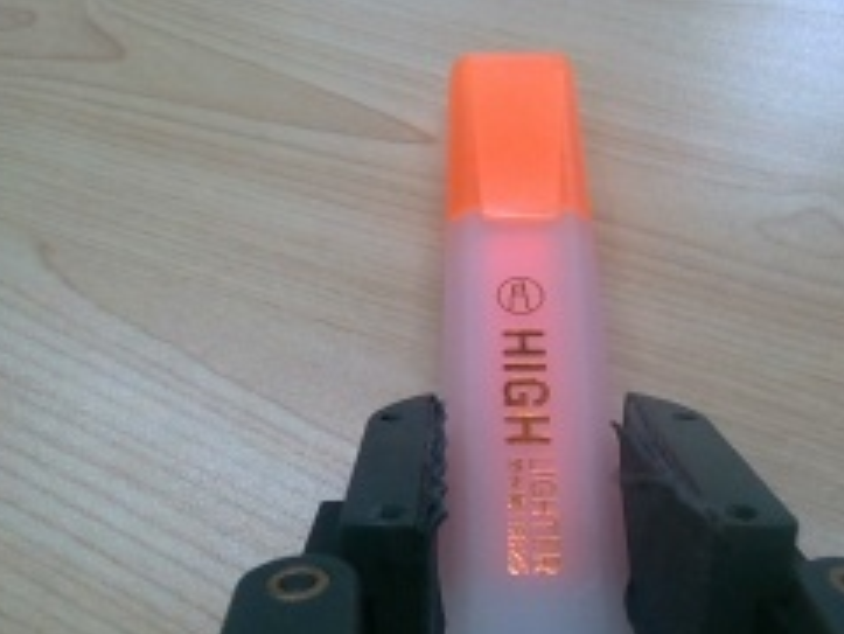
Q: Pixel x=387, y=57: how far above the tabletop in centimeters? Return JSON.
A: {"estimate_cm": 0.0}
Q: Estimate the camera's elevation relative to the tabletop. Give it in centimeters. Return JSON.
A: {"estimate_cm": 10.8}
